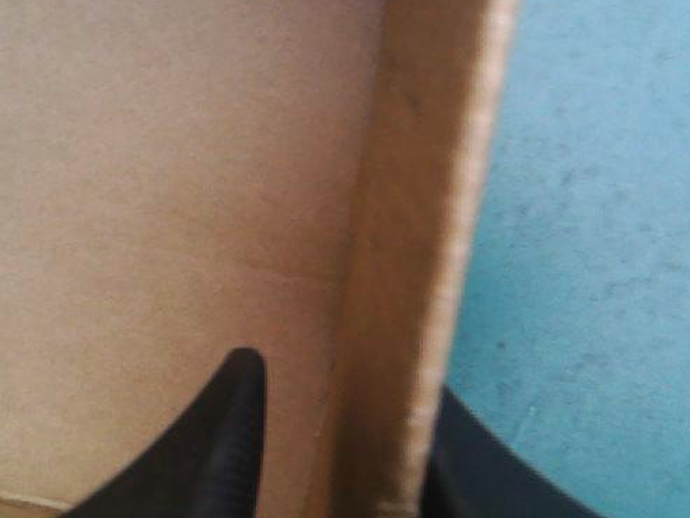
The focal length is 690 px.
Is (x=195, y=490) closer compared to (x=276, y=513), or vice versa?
(x=195, y=490)

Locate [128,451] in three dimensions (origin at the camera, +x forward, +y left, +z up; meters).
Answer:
(0.200, 0.062, -0.055)

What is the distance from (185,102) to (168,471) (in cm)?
12.4

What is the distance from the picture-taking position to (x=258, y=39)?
0.590ft

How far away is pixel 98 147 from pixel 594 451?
0.16m

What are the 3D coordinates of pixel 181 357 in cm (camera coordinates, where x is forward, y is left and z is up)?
(19.5, 4.6, -2.8)

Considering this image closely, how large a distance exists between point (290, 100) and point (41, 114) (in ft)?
0.23

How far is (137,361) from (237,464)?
111 mm

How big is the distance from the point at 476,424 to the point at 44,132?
148mm

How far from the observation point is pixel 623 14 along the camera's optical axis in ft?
0.57

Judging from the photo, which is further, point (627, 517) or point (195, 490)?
point (627, 517)

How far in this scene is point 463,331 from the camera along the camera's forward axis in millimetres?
190

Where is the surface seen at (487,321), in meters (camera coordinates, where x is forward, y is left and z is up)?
(0.189, -0.038, -0.016)

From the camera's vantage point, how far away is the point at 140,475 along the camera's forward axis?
0.08 meters

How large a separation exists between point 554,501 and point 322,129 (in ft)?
0.41

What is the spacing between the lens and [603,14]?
17.5 cm

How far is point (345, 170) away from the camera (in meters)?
0.18

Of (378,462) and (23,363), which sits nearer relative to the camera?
(378,462)

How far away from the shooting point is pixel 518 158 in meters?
0.18

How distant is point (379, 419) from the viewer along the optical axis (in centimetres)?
9.4

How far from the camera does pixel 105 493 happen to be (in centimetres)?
7.7
